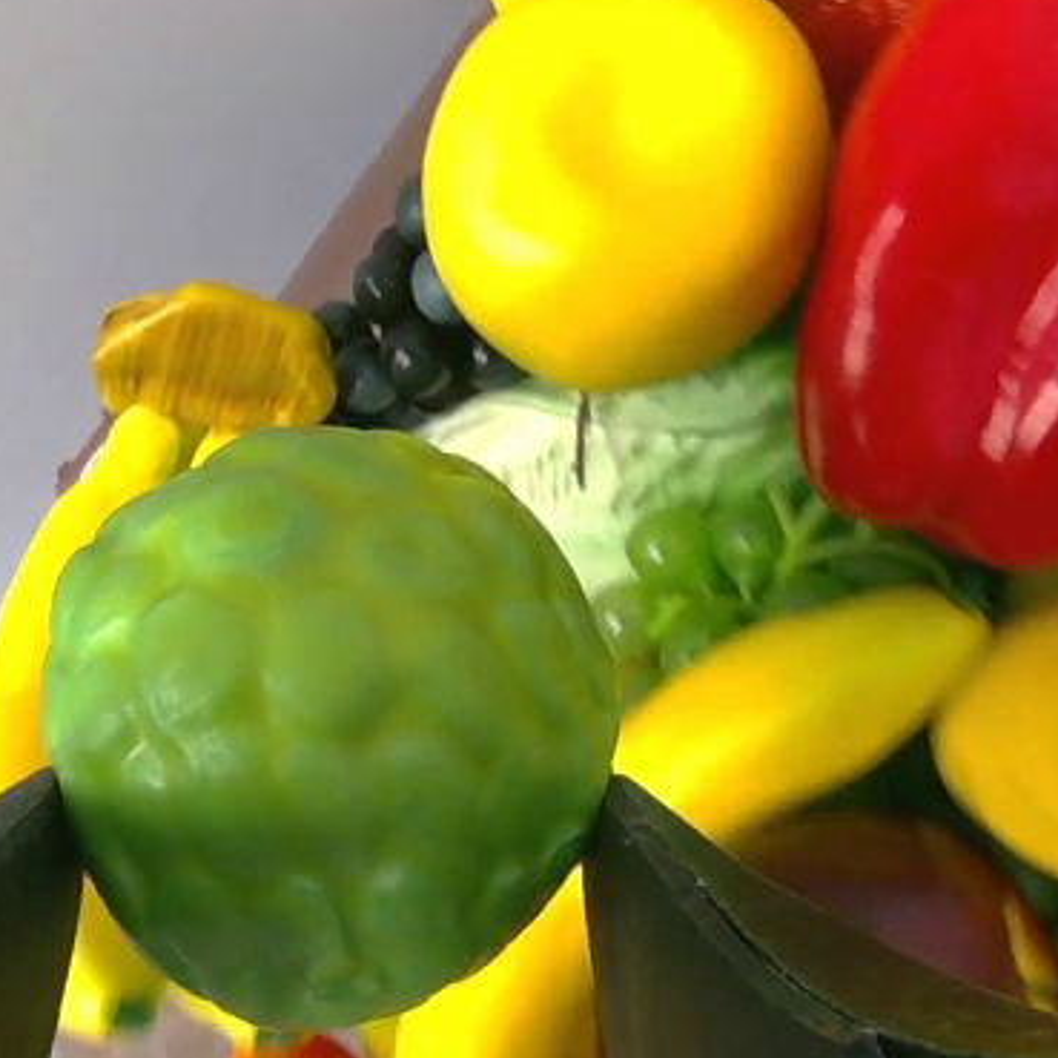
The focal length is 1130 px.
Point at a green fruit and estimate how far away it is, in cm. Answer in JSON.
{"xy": [334, 695], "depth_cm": 11.3}
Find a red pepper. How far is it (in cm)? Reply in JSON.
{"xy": [1033, 316], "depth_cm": 15.7}
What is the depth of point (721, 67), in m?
0.187
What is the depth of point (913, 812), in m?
0.204
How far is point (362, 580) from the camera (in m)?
0.117
